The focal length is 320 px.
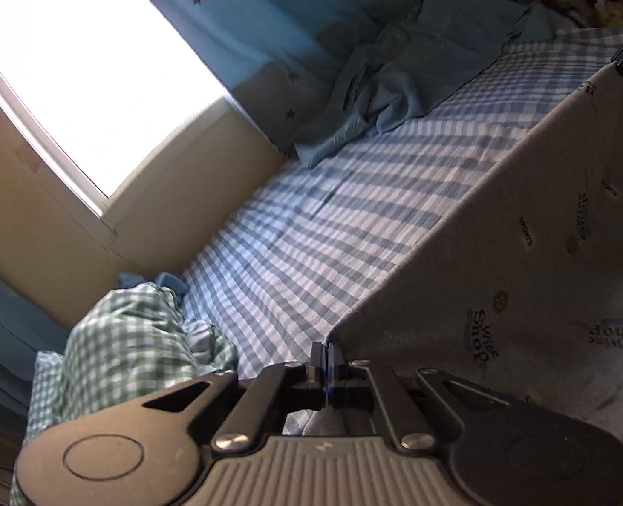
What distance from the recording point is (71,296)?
2.309 ft

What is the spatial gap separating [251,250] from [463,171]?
44.0 cm

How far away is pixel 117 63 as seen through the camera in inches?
26.47

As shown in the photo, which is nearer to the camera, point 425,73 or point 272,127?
point 425,73

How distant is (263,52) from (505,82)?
27.01 inches

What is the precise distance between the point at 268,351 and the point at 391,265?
0.634 feet

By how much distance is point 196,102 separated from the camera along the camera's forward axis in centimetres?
81.8

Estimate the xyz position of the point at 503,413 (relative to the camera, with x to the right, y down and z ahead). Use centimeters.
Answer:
(4.9, 4.0, 6.2)

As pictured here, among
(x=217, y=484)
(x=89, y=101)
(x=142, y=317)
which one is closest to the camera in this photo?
(x=217, y=484)

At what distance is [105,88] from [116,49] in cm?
12.7

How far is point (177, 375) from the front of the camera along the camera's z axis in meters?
0.331

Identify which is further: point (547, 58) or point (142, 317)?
point (547, 58)

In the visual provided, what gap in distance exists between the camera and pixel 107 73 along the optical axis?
0.670m

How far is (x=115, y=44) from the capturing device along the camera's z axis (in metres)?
0.645

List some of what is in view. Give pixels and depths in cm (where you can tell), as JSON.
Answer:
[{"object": "bright window", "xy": [87, 72]}, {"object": "green checked pillow", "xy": [125, 340], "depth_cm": 34.0}, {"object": "crumpled blue cloth", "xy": [407, 80], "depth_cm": 67.4}, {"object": "blue checked sheet", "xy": [343, 217], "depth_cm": 52.0}]

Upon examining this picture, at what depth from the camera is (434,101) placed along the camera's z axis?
0.613 metres

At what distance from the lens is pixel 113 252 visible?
0.751 m

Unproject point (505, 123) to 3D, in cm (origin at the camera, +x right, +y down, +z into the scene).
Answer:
(30.9, -21.6, 41.0)
